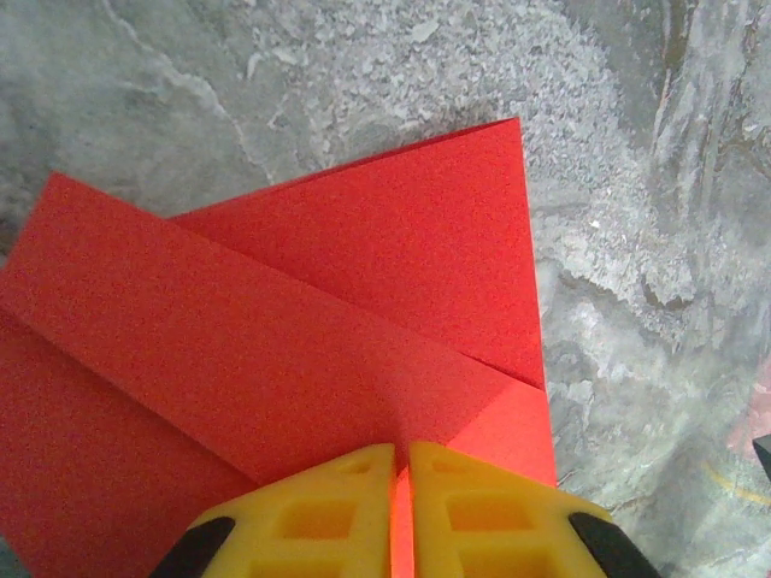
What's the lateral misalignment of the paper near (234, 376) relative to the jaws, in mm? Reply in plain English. In the left-right direction, the paper near (234, 376) is displaced from the claw by 23 mm left.
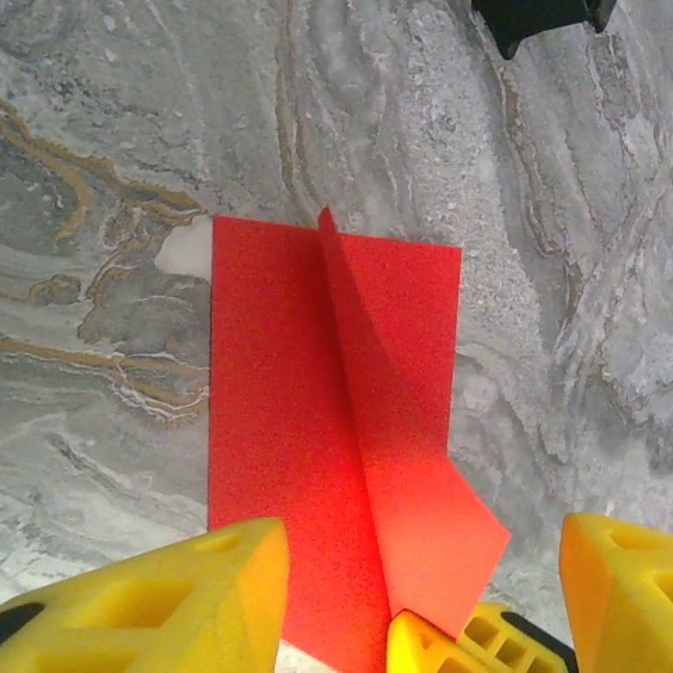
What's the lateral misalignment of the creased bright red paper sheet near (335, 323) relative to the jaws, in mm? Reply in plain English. In the left-right direction, the creased bright red paper sheet near (335, 323) is displaced from the claw by 26 mm left.
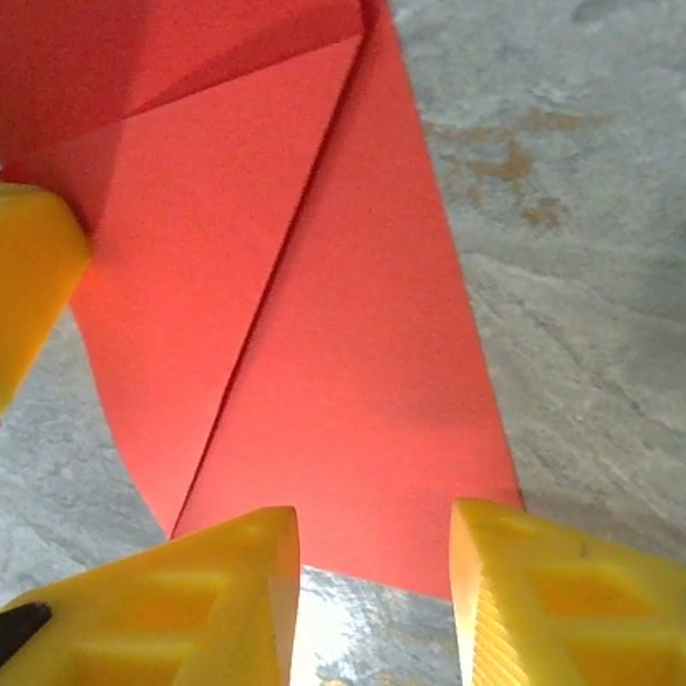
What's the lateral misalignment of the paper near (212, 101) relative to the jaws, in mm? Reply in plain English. In the left-right direction, the paper near (212, 101) is displaced from the claw by 24 mm left.
